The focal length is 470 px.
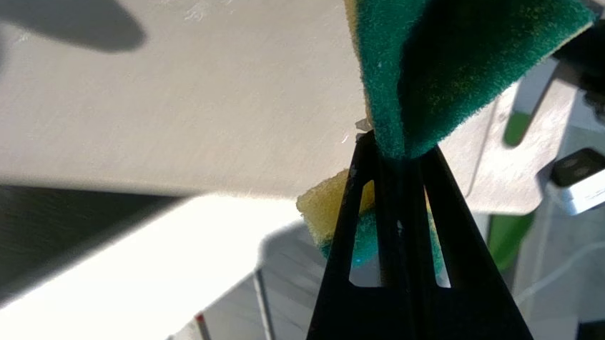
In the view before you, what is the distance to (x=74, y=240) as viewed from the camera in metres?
0.310

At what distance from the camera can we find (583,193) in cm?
29.5

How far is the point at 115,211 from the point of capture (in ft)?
1.068

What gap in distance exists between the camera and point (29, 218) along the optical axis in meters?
0.336

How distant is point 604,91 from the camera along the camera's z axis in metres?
0.282

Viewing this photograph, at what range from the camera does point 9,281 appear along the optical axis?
0.282 meters

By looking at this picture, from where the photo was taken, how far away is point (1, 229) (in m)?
0.330

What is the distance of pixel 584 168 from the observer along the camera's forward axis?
30.0cm

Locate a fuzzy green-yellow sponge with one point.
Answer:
[446, 35]
